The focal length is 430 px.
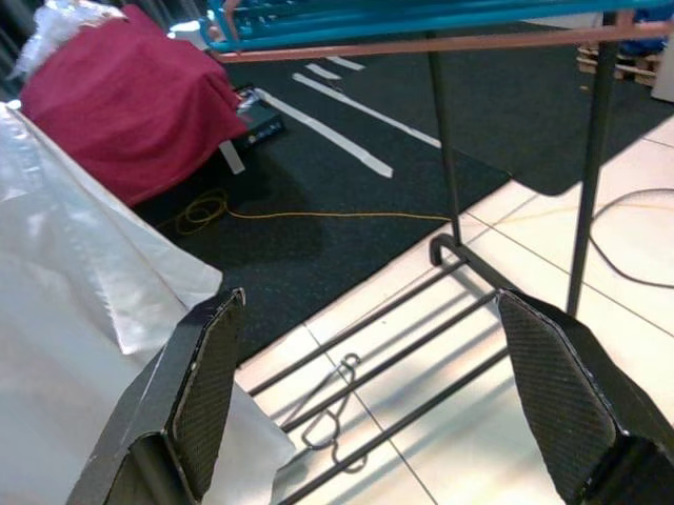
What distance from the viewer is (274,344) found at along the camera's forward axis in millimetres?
1098

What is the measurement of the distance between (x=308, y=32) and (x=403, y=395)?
0.764m

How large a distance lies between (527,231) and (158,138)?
1.039m

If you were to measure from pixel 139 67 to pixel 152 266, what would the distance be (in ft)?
3.273

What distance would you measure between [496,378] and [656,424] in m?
0.898

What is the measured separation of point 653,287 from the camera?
3.059ft

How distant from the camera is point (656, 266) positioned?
0.961 m

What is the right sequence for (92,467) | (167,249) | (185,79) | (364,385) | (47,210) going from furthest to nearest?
(185,79)
(364,385)
(167,249)
(47,210)
(92,467)

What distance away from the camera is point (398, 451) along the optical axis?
2.769 ft

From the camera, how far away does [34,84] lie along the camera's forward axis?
55.09 inches

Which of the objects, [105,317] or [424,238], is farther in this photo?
[424,238]

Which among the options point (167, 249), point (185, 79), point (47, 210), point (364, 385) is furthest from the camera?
point (185, 79)

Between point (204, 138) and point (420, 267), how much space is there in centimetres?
70.9

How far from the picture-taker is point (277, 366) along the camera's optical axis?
1.051 m

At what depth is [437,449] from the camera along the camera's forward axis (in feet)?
2.709

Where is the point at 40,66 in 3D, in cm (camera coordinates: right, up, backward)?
(-101.6, 62.3, -148.0)

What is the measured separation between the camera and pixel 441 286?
108.9 cm

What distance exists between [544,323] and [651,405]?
0.023m

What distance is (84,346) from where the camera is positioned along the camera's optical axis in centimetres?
42.1

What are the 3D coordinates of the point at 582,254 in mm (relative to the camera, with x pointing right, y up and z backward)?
(378, -9, -659)

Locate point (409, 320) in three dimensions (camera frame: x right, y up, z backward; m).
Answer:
(0.176, -0.176, -1.043)

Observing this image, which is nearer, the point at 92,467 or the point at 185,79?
the point at 92,467

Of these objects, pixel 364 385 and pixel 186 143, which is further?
pixel 186 143
